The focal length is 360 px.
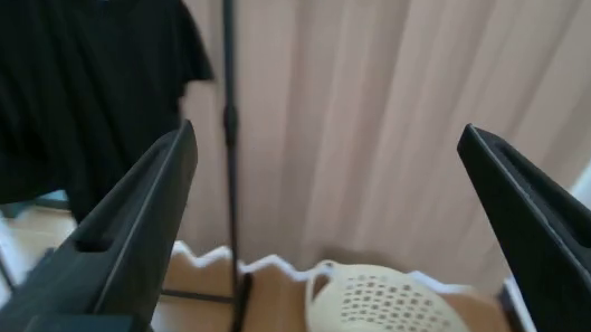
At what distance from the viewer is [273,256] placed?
137.5 centimetres

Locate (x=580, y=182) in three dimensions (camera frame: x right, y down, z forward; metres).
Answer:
(0.752, 0.044, 0.934)

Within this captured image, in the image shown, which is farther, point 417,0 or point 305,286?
point 305,286

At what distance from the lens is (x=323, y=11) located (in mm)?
826

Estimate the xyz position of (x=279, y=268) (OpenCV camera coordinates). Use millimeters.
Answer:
(-60, 378, 1342)

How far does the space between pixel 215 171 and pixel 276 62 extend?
44.6 centimetres

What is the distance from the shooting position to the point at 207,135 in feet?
3.57

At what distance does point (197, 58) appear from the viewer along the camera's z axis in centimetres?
89.9

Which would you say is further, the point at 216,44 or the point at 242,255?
the point at 242,255

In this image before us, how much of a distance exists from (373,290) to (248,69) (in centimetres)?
78.8

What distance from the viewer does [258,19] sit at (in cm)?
84.9

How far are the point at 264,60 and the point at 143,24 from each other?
28.9cm

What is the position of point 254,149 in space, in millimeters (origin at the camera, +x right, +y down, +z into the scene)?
(-127, -52, 1090)

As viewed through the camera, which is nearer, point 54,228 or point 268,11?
point 268,11

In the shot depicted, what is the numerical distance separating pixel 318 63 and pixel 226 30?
238mm

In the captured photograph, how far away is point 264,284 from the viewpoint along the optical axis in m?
1.29

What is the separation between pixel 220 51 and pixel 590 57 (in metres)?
0.87

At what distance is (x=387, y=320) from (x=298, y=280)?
1.107 ft

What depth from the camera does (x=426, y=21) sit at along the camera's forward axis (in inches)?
31.45

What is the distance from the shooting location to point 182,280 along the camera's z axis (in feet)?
4.13

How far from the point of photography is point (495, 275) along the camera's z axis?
4.219 feet
